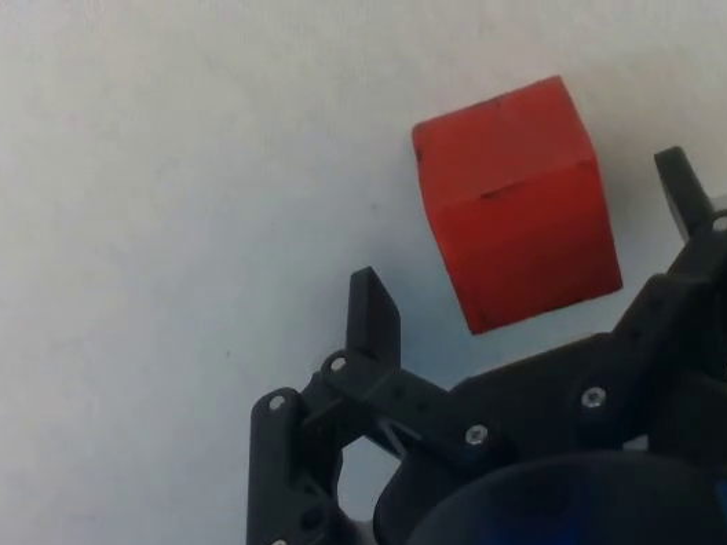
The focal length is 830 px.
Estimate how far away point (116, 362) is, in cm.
31.9
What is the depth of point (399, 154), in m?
0.27
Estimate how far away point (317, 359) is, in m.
0.33
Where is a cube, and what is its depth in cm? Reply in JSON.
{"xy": [517, 201], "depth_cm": 23.1}
